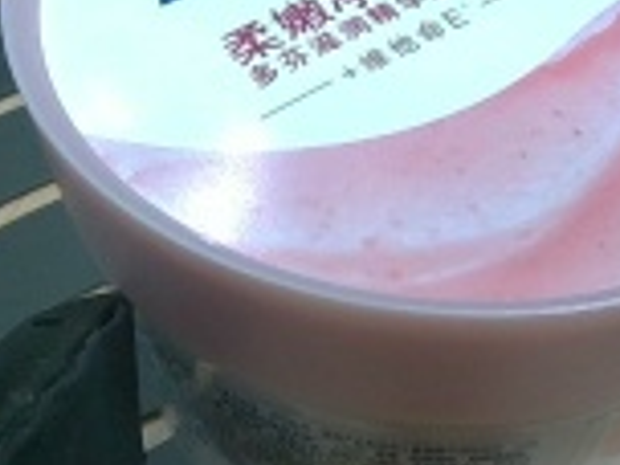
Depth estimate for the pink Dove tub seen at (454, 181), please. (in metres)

0.071 m.

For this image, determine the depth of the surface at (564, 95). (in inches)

3.0 in.

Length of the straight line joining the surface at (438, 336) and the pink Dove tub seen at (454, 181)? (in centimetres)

1.3 cm.

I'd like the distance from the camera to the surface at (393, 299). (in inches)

2.6 in.

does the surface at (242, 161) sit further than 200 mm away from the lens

No.

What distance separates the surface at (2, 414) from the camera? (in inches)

2.8 in.

